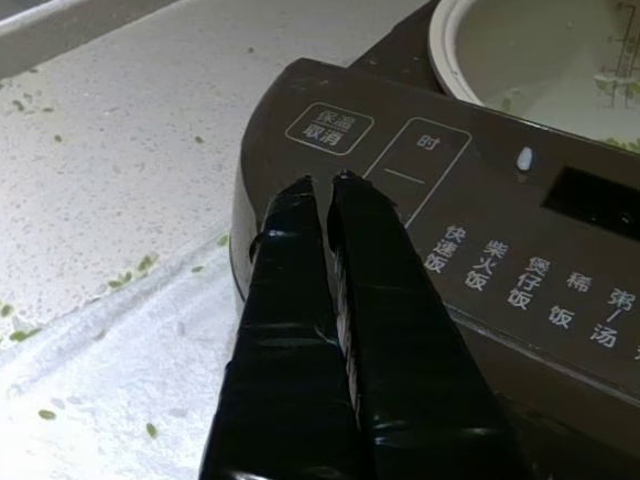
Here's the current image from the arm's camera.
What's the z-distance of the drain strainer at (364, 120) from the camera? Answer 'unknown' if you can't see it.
unknown

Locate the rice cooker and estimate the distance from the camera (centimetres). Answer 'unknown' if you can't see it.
(617, 275), 16.4cm

